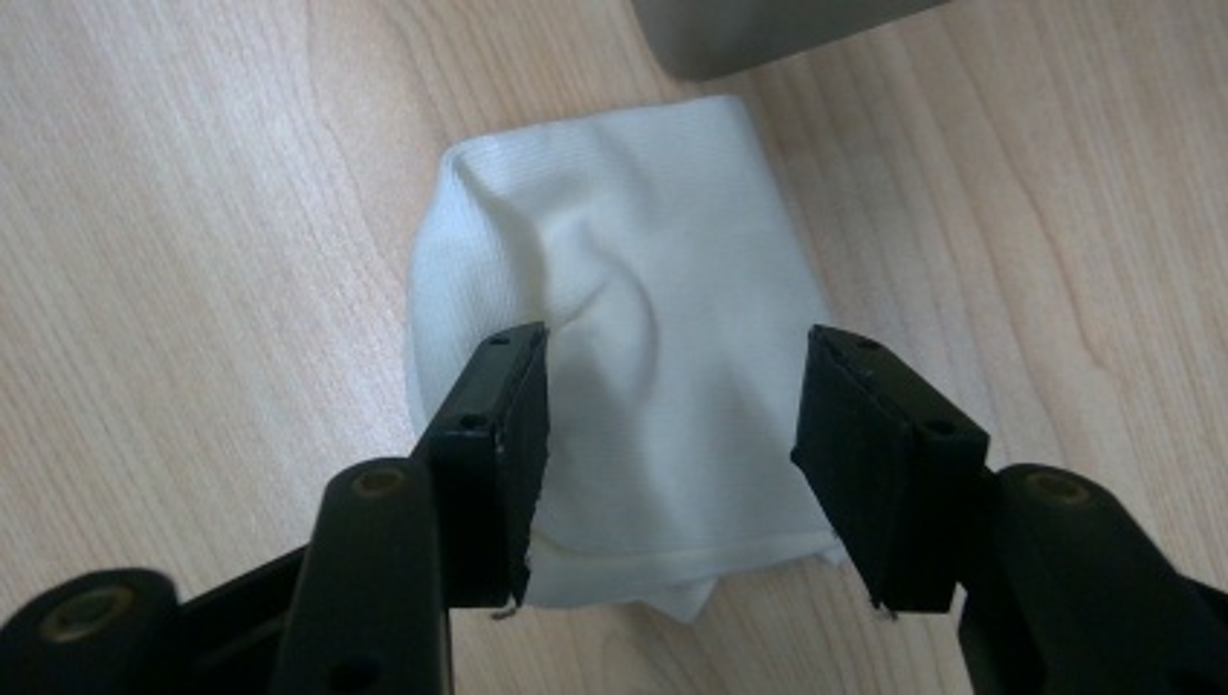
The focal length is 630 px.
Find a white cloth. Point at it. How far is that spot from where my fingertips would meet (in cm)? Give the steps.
Where the fingertips would meet: pixel (662, 395), depth ≈ 11.2 cm
White cloth: pixel (606, 230), depth ≈ 10.5 cm
Ahead = object depth - fingertip depth = 10.5 - 11.2 = -0.7 cm
Right of the fingertips ≈ -1.0 cm
Down from the fingertips ≈ -2.8 cm
Distance = √(ahead² + right² + down²) = √((-0.7)² + (-1.0)² + (-2.8)²) = 3.1 cm
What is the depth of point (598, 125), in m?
0.105
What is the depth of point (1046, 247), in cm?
14.3
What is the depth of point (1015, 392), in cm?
14.5
